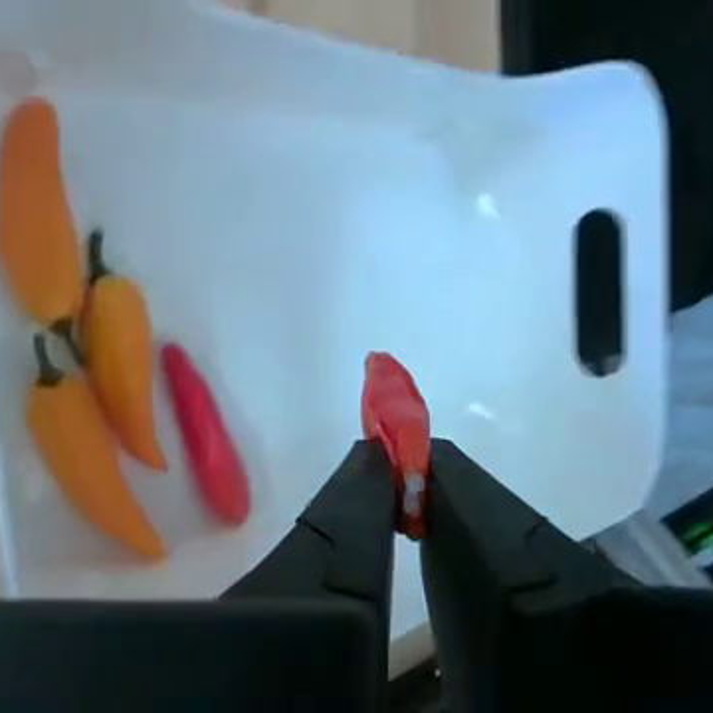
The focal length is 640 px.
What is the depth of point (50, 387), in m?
0.16
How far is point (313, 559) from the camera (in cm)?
6.4
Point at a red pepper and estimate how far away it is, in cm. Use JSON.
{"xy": [208, 444], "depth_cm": 18.8}
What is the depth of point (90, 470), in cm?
16.7
